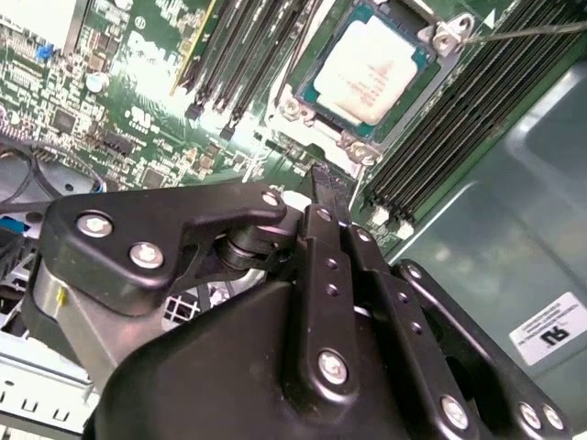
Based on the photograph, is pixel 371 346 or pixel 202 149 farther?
pixel 202 149

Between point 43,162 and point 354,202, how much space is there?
0.207m

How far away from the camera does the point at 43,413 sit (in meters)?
0.225

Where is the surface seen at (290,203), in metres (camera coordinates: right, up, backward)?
(-0.001, 0.006, -0.139)

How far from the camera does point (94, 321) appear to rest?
0.065 m

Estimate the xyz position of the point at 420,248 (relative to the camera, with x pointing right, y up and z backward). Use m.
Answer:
(0.083, -0.020, -0.235)

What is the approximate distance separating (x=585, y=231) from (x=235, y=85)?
0.578ft

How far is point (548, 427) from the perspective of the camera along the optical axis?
0.079m

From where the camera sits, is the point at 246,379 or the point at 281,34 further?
the point at 281,34

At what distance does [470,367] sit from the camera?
0.097m

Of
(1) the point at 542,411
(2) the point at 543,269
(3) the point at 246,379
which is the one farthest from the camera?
(2) the point at 543,269

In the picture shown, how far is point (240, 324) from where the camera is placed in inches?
2.77

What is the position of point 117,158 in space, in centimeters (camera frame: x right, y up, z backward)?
(-10.7, 3.7, -22.2)

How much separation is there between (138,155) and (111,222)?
0.538ft

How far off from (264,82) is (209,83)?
0.029 metres

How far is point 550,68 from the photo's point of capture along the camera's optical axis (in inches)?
7.47

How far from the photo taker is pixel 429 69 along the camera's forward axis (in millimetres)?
192

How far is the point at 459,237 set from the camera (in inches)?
8.24

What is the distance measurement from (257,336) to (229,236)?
0.044 m

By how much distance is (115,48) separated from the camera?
0.617ft

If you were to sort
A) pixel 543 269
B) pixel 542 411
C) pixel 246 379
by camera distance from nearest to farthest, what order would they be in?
pixel 246 379 < pixel 542 411 < pixel 543 269

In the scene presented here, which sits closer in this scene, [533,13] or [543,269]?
[543,269]

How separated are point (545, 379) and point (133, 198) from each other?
155 mm
